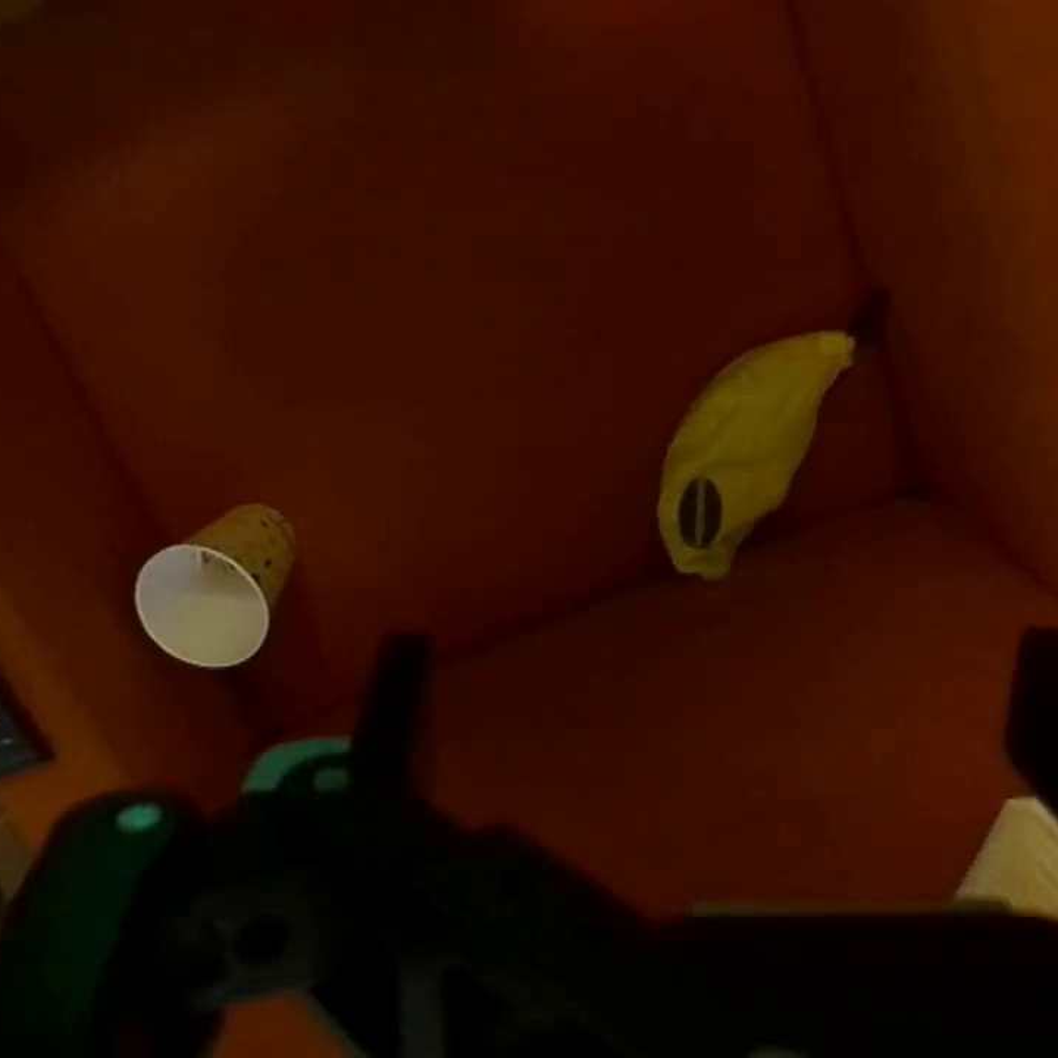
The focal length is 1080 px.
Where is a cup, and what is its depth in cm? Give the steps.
Position in the image: (207, 585)
Opposite edges: (150, 635), (293, 554)
Span in the image = √((293 − 150)² + (635 − 554)²) = 164 px
Real span ≈ 10.9 cm
Distance = focal length × real span / span in the image = 1080 × 10.9 / 164 = 71.8 cm
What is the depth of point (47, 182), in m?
0.717
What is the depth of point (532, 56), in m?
0.696
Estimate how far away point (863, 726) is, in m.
0.621
